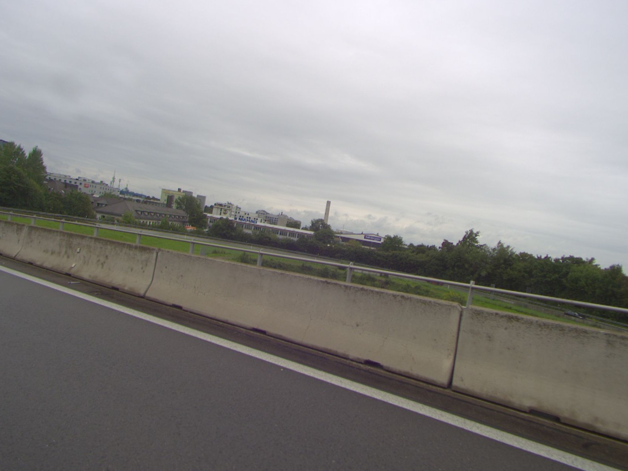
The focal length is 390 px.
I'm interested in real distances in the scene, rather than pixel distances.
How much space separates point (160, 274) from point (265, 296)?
272 cm

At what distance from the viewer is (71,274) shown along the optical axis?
31.0 ft

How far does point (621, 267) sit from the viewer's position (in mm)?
78385

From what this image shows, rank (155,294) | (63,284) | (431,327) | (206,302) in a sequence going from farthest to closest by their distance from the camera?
(63,284)
(155,294)
(206,302)
(431,327)

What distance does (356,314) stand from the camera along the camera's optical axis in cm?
561

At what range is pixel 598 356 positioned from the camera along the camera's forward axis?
421cm

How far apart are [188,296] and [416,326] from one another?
432 cm

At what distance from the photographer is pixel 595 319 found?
6718cm

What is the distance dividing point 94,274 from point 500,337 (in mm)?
8470

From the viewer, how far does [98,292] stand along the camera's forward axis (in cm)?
827

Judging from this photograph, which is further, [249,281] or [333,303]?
[249,281]

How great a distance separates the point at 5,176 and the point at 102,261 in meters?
87.4

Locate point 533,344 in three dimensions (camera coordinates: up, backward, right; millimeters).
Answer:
(-1222, -4502, 2552)

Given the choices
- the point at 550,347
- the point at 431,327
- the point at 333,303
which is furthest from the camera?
the point at 333,303

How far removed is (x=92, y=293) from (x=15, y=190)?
88412 millimetres

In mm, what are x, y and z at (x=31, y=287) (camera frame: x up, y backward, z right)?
(-991, -7648, -5656)

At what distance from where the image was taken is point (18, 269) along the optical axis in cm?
965

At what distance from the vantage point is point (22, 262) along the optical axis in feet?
35.2

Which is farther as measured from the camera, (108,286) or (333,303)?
(108,286)

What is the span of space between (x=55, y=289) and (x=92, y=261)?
1425mm

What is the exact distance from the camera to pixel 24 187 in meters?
78.1

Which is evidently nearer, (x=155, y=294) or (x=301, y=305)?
(x=301, y=305)

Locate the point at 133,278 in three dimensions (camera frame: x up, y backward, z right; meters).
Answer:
(-0.90, -8.25, -3.88)
